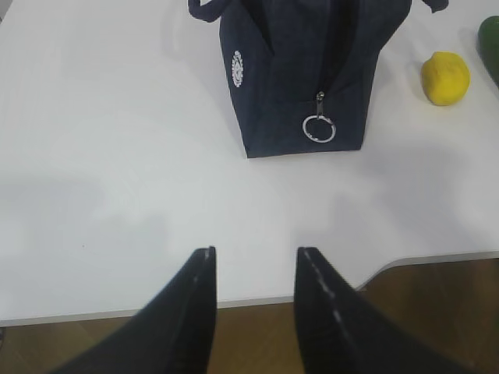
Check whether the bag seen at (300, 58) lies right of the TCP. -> yep
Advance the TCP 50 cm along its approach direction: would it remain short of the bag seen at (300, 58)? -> nope
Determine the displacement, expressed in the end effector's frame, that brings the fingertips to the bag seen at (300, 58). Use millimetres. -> 37 mm to the right / 52 mm up / 222 mm forward
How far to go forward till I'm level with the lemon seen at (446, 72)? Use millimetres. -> 345 mm
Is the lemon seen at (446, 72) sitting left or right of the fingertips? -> right
